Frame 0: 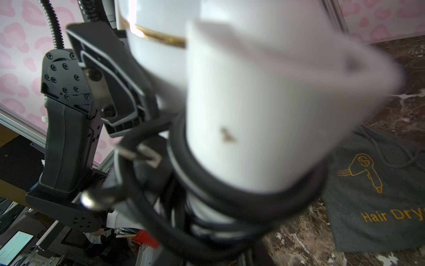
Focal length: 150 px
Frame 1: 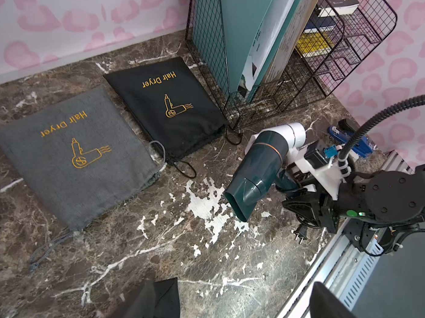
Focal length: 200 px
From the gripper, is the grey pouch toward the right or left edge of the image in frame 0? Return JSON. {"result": "right"}
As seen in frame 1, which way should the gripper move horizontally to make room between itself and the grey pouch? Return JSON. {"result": "right"}
